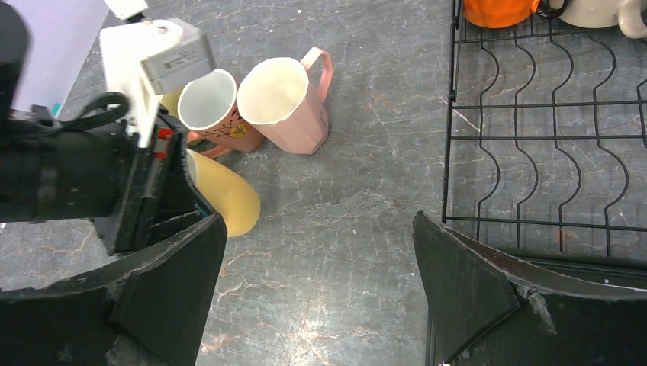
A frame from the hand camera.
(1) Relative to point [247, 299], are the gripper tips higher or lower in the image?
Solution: The gripper tips are higher in the image.
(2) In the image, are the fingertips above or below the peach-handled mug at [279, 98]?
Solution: In the image, the fingertips are below the peach-handled mug at [279, 98].
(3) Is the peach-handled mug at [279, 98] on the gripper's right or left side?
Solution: The answer is left.
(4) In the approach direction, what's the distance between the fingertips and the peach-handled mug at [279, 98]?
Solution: Looks like 236 mm.
